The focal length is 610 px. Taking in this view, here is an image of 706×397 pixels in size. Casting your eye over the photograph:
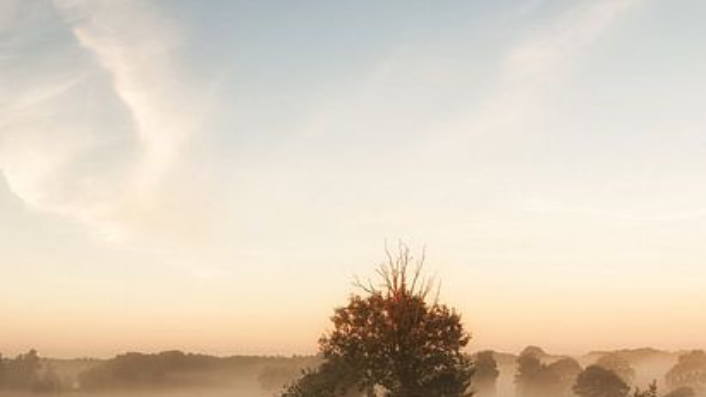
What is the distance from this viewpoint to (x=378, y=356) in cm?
3764

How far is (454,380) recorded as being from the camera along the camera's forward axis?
36718 mm

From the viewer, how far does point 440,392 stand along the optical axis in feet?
120

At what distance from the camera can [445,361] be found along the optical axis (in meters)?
37.2

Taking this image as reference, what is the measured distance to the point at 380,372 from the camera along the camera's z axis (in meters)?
37.5

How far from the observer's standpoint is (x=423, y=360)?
120 feet

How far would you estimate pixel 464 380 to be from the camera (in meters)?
37.1

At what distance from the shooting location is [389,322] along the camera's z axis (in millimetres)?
38254

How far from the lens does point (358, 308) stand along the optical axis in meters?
39.5
